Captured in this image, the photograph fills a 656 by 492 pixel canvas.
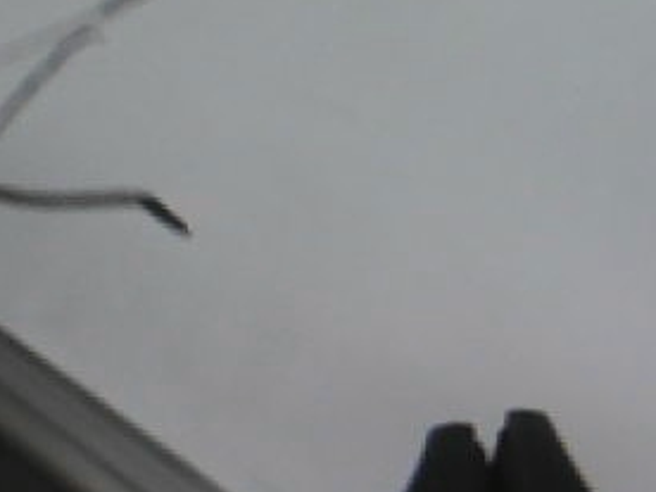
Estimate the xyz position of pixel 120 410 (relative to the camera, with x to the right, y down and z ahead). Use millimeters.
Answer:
(-46, 36, 272)

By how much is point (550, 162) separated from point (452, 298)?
0.128 feet

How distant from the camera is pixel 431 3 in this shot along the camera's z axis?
0.291 metres

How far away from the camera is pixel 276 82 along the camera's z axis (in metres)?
0.296

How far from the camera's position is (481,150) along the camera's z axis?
0.271 metres

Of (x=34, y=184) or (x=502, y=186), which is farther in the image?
(x=34, y=184)

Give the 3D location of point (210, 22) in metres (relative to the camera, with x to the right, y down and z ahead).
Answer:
(-0.030, -0.059, 0.310)

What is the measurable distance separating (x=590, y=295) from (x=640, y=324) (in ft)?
0.041

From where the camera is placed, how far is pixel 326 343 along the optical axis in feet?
0.866

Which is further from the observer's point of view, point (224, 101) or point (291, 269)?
point (224, 101)

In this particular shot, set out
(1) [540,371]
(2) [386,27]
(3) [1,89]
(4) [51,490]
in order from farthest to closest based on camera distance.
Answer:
1. (3) [1,89]
2. (2) [386,27]
3. (4) [51,490]
4. (1) [540,371]

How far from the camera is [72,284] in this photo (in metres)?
0.290

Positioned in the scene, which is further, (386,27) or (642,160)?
(386,27)

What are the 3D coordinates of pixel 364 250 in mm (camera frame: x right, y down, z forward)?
(8, 1, 270)

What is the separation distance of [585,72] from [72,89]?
0.440ft

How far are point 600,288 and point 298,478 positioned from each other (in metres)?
0.076

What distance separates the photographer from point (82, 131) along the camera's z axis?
1.009 feet

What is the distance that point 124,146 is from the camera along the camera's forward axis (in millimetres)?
302

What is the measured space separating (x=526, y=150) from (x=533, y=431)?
0.163m

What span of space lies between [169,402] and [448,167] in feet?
0.269

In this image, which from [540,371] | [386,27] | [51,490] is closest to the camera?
[540,371]

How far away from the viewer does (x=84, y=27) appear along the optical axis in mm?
322

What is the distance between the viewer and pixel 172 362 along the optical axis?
10.77 inches
